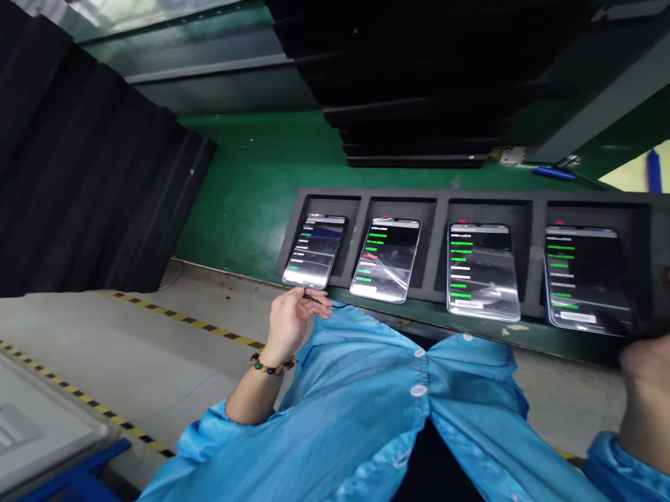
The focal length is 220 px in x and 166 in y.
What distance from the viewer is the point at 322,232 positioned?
14.87 inches

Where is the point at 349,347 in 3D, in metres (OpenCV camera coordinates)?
(0.028, 0.252, 0.429)

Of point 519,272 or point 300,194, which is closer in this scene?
point 519,272

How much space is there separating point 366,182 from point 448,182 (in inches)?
5.35

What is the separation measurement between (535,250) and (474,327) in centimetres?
16.0

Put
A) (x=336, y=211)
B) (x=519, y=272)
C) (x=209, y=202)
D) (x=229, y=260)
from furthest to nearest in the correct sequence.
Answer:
1. (x=209, y=202)
2. (x=229, y=260)
3. (x=336, y=211)
4. (x=519, y=272)

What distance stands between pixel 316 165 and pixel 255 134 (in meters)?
0.22

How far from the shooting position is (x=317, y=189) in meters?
0.40

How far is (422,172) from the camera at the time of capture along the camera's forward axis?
0.38 meters

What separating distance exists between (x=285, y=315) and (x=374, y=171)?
0.36 metres

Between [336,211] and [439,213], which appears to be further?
[336,211]

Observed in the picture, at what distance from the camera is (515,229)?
302 mm

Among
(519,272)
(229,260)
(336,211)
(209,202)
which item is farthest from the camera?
(209,202)

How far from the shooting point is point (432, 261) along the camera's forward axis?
31.2 centimetres

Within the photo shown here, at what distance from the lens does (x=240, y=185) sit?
1.549ft

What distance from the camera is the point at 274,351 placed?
0.30 m

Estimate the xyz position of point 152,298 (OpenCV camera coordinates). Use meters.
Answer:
(-1.326, 0.462, 1.559)

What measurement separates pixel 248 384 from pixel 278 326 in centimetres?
10.3

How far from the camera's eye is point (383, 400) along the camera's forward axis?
240 mm

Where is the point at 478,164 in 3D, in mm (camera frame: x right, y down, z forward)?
(226, -182, 344)

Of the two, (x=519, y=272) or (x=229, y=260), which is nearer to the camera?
(x=519, y=272)

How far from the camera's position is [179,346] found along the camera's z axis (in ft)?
4.71

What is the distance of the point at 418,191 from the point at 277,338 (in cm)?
36.0
